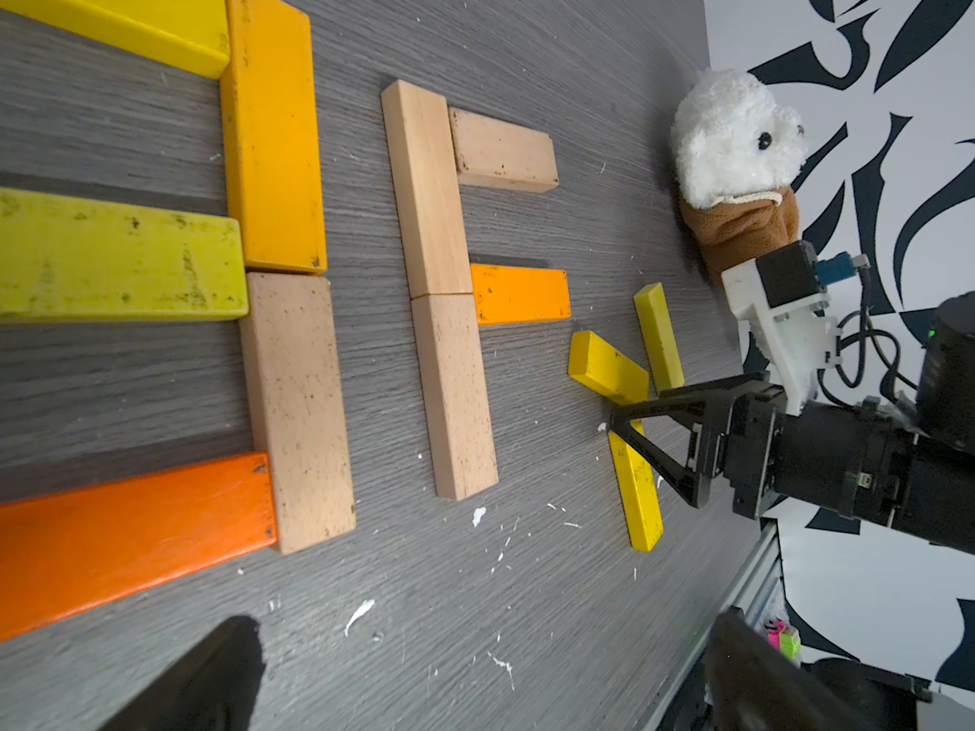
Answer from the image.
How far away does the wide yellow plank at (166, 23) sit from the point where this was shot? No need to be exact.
Maybe 14 centimeters.
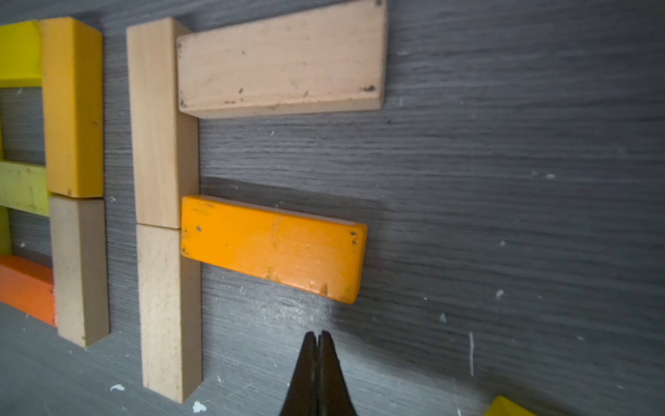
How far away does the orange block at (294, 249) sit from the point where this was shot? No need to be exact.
Maybe 10 centimeters.
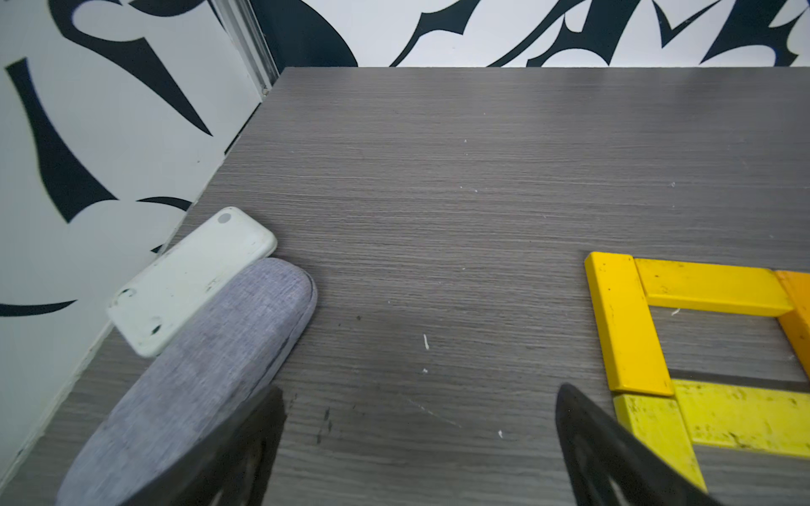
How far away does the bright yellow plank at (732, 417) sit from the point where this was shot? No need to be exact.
Maybe 16 centimeters.
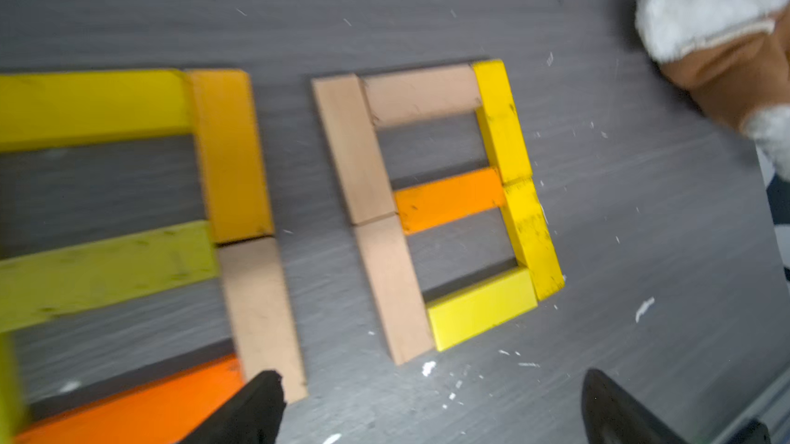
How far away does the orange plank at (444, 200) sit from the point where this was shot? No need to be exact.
Maybe 23 centimeters.
